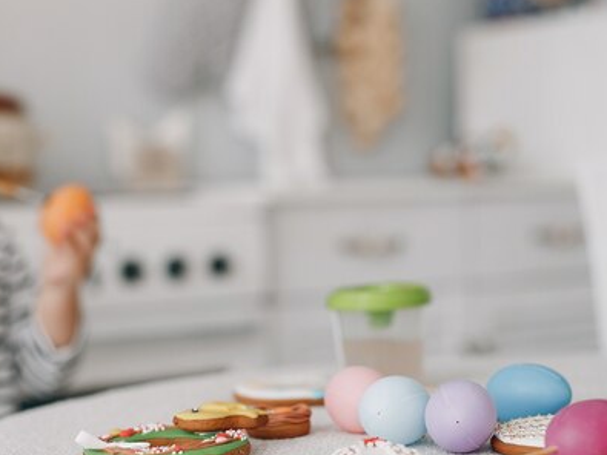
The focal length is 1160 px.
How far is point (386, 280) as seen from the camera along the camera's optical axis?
2309 mm

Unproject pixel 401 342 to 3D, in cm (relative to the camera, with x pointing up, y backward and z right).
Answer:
(-9, -89, 8)

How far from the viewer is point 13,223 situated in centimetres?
185

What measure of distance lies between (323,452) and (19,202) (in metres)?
1.49

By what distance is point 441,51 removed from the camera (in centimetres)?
301

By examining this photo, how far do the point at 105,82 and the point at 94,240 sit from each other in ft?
4.33

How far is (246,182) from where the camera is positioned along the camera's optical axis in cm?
268

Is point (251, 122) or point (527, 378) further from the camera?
point (251, 122)

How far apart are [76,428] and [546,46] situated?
220cm

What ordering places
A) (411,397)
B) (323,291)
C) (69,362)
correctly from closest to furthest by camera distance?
(411,397) < (69,362) < (323,291)

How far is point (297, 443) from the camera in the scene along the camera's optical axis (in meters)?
0.72

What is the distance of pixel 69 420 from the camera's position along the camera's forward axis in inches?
32.0

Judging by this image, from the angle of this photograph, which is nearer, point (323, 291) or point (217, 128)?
point (323, 291)

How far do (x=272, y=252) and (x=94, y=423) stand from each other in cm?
135

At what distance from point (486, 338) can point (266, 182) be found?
1.92 feet

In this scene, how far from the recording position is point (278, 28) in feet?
8.38

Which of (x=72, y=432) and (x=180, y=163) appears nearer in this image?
(x=72, y=432)

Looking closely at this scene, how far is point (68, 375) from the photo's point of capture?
131 cm

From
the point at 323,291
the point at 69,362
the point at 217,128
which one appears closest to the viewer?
the point at 69,362

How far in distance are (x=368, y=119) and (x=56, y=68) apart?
0.77 meters

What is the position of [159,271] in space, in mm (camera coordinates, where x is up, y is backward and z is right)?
(-75, -1998, -249)

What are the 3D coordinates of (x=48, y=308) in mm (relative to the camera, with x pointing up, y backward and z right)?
(-89, -1279, -283)

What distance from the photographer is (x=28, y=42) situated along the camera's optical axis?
2397 millimetres
